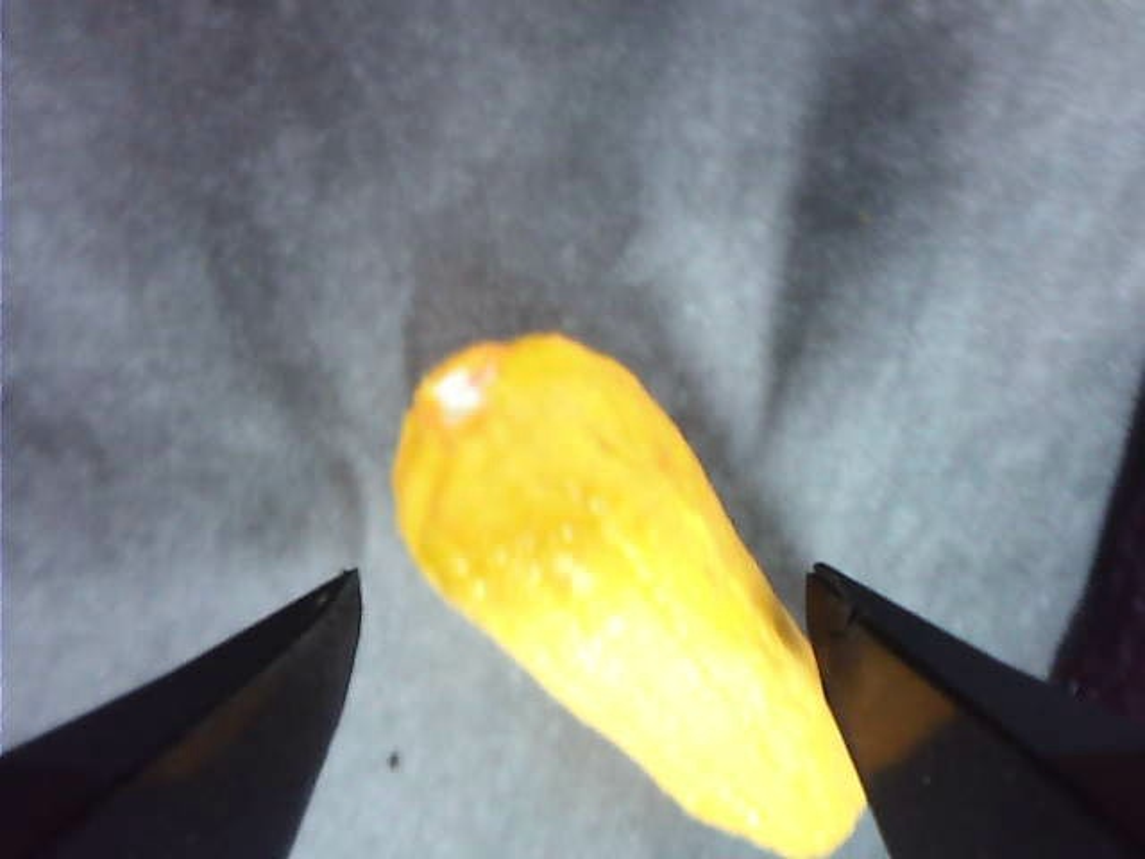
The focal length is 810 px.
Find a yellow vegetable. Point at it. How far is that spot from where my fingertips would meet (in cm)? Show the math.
Where the fingertips would meet: at (585, 594), depth ≈ 13.3 cm
Yellow vegetable: at (609, 664), depth ≈ 11.9 cm
Forward = object depth - fingertip depth = 11.9 - 13.3 = -1.4 cm
Right of the fingertips ≈ 0.3 cm
Down from the fingertips ≈ 0.8 cm
Straight-line distance = sqrt(forward^2 + right^2 + down^2) = sqrt((-1.4)^2 + 0.3^2 + 0.8^2) = 1.6 cm
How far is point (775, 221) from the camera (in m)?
0.142
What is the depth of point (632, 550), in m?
0.113
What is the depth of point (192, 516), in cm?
13.2
